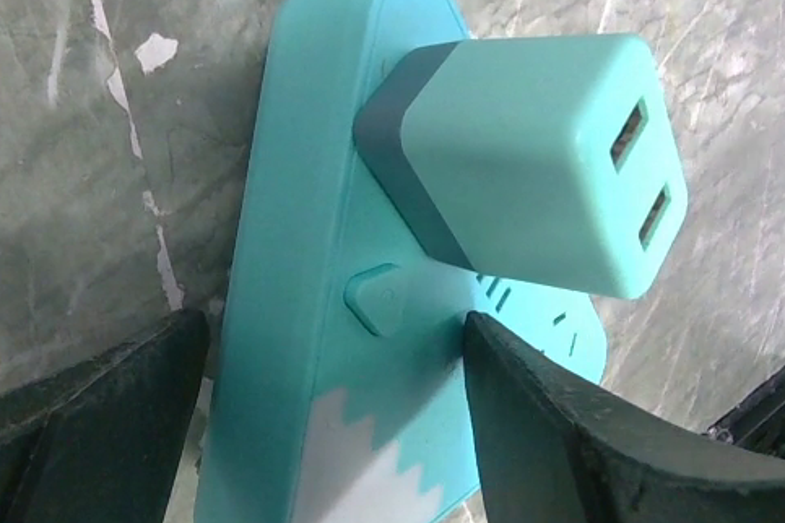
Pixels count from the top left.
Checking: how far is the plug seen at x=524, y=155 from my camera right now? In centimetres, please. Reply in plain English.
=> The plug seen at x=524, y=155 appears at a camera distance of 9.0 cm.
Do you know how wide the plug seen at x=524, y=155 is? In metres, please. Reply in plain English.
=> From the image, the width of the plug seen at x=524, y=155 is estimated at 0.051 m.
